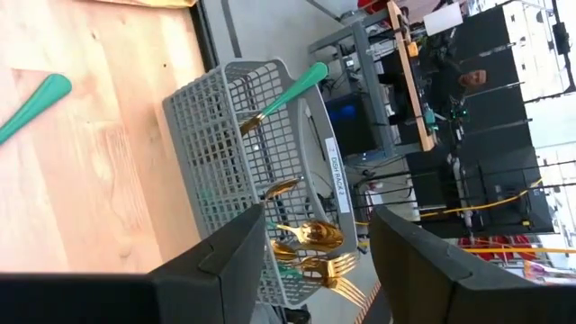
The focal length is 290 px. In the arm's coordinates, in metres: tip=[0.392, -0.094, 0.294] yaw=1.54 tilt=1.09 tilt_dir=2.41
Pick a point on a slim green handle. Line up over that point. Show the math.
Slim green handle: pixel (55, 88)
Spot straight below the gripper: (59, 254)
Offset right in the picture ≈ -0.049 m
Offset up in the picture ≈ 0.169 m
Picture right, in the arm's axes = (cos(yaw), sin(yaw)) = (cos(1.54), sin(1.54)) = (0.031, 1.000)
Picture up, in the arm's axes = (-sin(yaw), cos(yaw)) = (-1.000, 0.031)
Move = offset right * picture right + offset up * picture up = -0.049 * (0.031, 1.000) + 0.169 * (-1.000, 0.031) = (-0.171, -0.044) m
Target = tip + move = (0.392, -0.094) + (-0.171, -0.044) = (0.221, -0.138) m
Length of the move = sqrt((-0.171)^2 + (-0.044)^2) = 0.177 m
Lined up before moving (within 0.02 m)? 0.177 >= 0.02, so no
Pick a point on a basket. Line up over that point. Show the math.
Basket: pixel (232, 166)
Spot straight below the gripper: (59, 254)
Offset right in the picture ≈ 0.128 m
Offset up in the picture ≈ 0.111 m
Picture right, in the arm's axes = (cos(yaw), sin(yaw)) = (cos(1.54), sin(1.54)) = (0.031, 1.000)
Picture up, in the arm's axes = (-sin(yaw), cos(yaw)) = (-1.000, 0.031)
Move = offset right * picture right + offset up * picture up = 0.128 * (0.031, 1.000) + 0.111 * (-1.000, 0.031) = (-0.107, 0.131) m
Target = tip + move = (0.392, -0.094) + (-0.107, 0.131) = (0.285, 0.037) m
Length of the move = sqrt((-0.107)^2 + 0.131^2) = 0.169 m
Lined up before moving (within 0.02 m)? 0.169 >= 0.02, so no
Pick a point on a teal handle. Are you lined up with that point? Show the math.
Teal handle: pixel (317, 72)
Spot straight below the gripper: (59, 254)
Offset right in the picture ≈ 0.156 m
Offset up in the picture ≈ 0.218 m
Picture right, in the arm's axes = (cos(yaw), sin(yaw)) = (cos(1.54), sin(1.54)) = (0.031, 1.000)
Picture up, in the arm's axes = (-sin(yaw), cos(yaw)) = (-1.000, 0.031)
Move = offset right * picture right + offset up * picture up = 0.156 * (0.031, 1.000) + 0.218 * (-1.000, 0.031) = (-0.213, 0.163) m
Target = tip + move = (0.392, -0.094) + (-0.213, 0.163) = (0.179, 0.069) m
Length of the move = sqrt((-0.213)^2 + 0.163^2) = 0.268 m
Lined up (within 0.02 m)? 0.268 >= 0.02, so no
